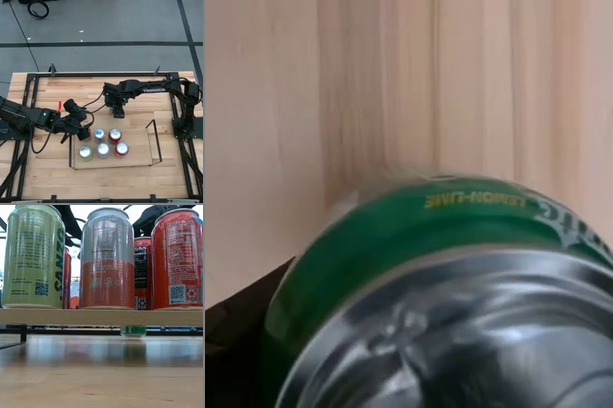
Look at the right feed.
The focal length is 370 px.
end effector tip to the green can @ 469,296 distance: 6 cm
